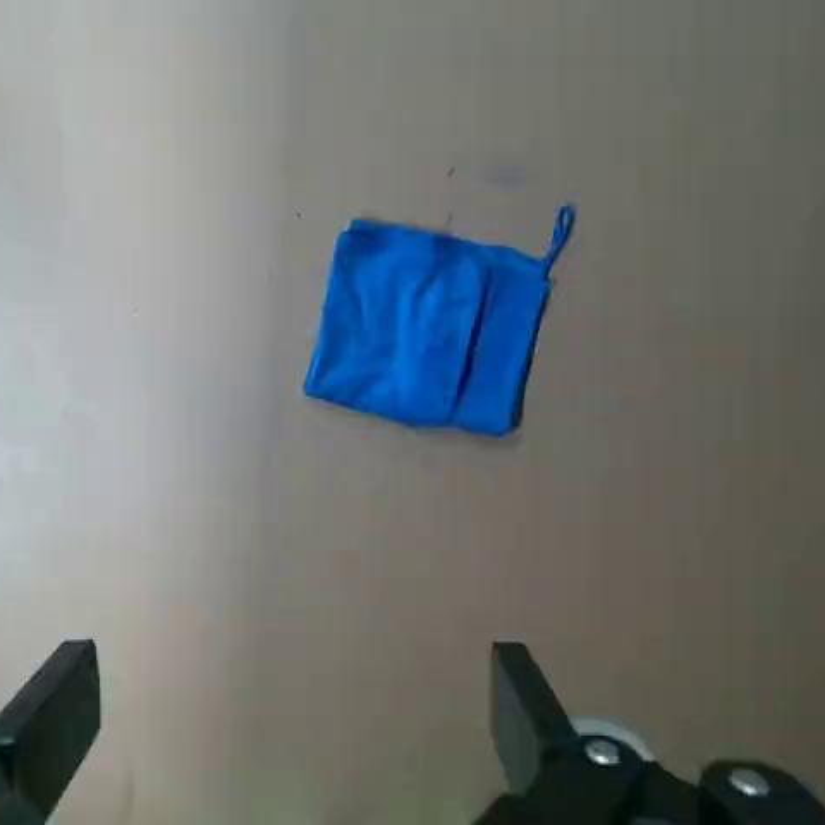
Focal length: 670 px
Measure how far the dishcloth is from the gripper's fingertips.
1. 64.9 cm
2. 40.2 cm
2
